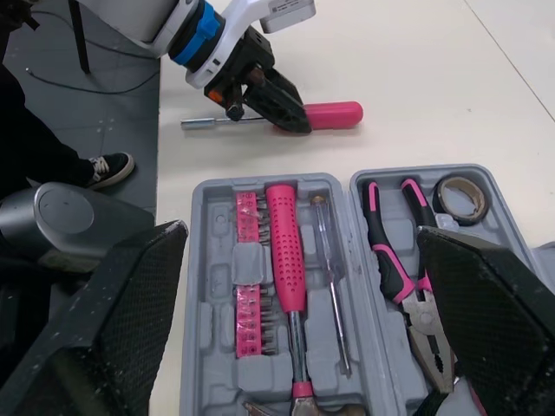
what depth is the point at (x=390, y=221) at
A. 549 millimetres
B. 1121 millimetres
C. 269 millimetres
C
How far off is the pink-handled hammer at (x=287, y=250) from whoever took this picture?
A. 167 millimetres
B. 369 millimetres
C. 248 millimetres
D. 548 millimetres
C
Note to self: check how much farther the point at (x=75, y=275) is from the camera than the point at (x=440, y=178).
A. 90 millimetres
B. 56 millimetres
A
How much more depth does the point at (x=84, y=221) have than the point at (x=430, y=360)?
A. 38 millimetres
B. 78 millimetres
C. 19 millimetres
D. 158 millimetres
D
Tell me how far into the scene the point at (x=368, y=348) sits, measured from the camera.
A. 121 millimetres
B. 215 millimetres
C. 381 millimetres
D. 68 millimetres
B
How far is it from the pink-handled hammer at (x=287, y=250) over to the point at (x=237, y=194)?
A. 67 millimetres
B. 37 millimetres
A
